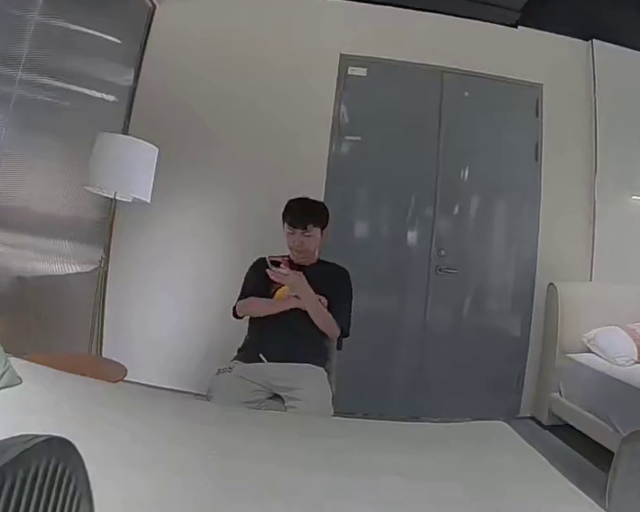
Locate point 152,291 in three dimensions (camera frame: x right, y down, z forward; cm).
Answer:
(-109.1, 24.6, 294.2)

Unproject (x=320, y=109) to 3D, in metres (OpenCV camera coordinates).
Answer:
(-0.005, -0.965, 2.982)

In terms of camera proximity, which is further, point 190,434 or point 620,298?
point 620,298

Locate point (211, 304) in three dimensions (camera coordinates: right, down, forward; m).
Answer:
(-0.694, 0.317, 2.933)

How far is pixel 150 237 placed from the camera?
295.8 centimetres

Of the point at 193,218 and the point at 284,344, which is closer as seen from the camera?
the point at 284,344

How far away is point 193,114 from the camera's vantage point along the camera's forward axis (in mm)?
2996

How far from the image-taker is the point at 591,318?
8.852 ft

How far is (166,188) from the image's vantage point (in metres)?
2.97

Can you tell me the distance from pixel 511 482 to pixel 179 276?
243.9 centimetres

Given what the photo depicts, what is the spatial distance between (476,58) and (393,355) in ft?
7.01

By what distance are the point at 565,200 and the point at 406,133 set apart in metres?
1.22

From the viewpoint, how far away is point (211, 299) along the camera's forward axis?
2.94m

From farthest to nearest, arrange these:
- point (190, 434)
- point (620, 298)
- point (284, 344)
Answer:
point (620, 298) > point (284, 344) > point (190, 434)

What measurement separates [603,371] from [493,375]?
0.86 meters

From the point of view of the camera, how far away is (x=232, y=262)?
2.94 metres

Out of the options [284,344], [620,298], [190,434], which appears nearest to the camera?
[190,434]

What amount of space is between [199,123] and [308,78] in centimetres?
79.2

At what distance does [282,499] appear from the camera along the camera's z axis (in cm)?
83.9

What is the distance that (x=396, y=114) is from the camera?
299.3 centimetres

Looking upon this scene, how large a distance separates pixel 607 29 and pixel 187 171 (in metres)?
3.41

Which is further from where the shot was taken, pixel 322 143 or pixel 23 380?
pixel 322 143

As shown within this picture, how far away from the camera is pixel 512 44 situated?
2.98m
